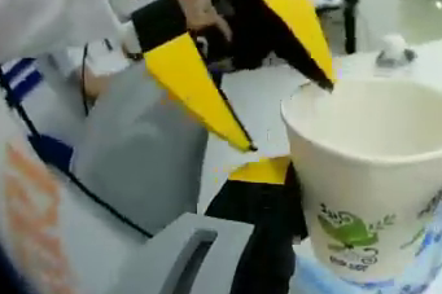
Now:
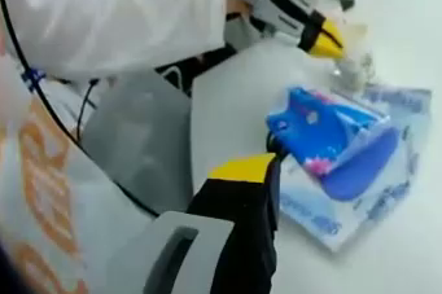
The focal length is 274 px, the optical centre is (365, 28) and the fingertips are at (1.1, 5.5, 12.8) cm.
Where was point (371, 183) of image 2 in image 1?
[394, 277]
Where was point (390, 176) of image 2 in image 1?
[412, 276]
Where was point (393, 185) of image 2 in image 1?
[413, 285]
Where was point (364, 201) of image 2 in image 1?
out of view
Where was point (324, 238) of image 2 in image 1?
out of view
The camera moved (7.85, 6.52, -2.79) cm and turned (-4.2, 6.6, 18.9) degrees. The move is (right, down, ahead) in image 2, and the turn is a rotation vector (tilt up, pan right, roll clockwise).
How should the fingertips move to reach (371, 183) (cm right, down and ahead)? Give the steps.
Match in image 1: (394, 277)
Lens distortion: too large to triangulate
Depth by eye ≈ 24.1 cm
Right of the camera ≈ 0.5 cm
Down from the camera ≈ 15.4 cm
From the fingertips = (right, down, depth) − fingertips = (0.5, 15.4, 24.1) − (1.1, 5.5, 12.8) = (-0.6, 9.9, 11.3) cm
Between the fingers? no
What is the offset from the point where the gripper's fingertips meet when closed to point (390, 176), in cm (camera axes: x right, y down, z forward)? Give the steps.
Match in image 1: (412, 276)
Lens distortion: too large to triangulate
Depth by eye ≈ 24.7 cm
Right of the camera ≈ 2.5 cm
Down from the camera ≈ 15.0 cm
From the fingertips = (right, down, depth) − fingertips = (2.5, 15.0, 24.7) − (1.1, 5.5, 12.8) = (1.4, 9.5, 11.9) cm
Between the fingers? no
